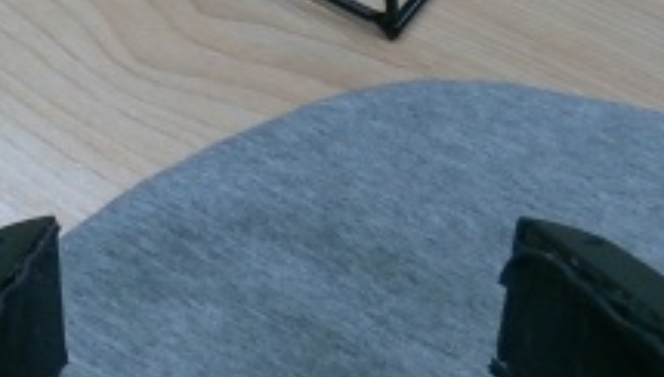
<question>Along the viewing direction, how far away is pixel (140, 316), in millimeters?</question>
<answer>140 millimeters</answer>
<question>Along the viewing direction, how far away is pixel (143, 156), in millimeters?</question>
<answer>165 millimeters</answer>
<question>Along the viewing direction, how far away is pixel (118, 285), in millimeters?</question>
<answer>142 millimeters</answer>
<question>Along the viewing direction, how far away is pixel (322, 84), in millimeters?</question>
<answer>185 millimeters</answer>
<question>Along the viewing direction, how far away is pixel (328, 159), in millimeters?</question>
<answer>165 millimeters</answer>
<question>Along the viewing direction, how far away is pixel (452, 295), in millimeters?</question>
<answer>154 millimeters</answer>
